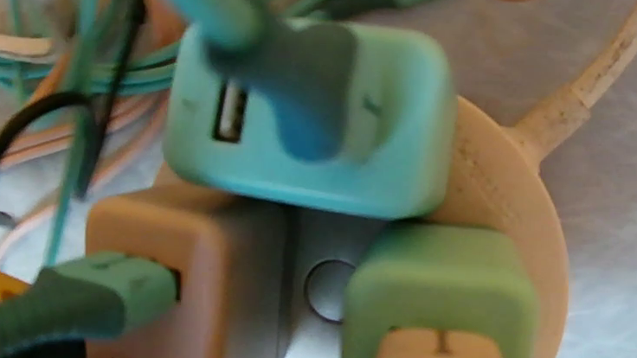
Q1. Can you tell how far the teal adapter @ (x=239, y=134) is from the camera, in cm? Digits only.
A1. 7.8

